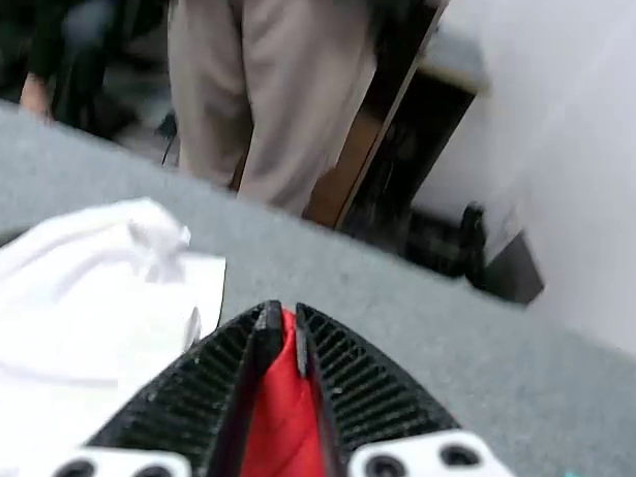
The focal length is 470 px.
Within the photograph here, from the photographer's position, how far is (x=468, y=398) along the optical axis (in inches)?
19.67

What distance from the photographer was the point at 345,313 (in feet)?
1.786

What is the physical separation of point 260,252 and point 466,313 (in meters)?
0.269

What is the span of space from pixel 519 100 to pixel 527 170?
0.566 ft

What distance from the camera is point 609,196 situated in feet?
2.994

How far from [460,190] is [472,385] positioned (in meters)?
0.934

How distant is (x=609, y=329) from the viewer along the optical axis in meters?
0.873

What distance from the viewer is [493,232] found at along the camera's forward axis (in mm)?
1308

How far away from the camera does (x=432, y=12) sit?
0.820m

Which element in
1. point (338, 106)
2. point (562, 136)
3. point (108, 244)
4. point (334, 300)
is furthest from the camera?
point (562, 136)

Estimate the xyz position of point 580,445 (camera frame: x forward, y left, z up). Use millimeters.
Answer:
(492, -268, -212)

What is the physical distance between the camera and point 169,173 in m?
0.663

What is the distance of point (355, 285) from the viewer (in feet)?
1.911

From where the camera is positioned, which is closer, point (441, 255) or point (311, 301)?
point (311, 301)

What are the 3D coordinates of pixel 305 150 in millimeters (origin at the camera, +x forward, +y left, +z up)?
(807, 21, 153)

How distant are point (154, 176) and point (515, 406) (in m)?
0.530

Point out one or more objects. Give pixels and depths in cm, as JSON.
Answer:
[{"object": "red shirt", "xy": [280, 422], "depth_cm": 12.7}, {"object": "worktop", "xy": [451, 340], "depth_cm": 55.5}, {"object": "white shirt", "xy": [79, 298], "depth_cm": 41.9}]

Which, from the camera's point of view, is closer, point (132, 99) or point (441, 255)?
point (441, 255)
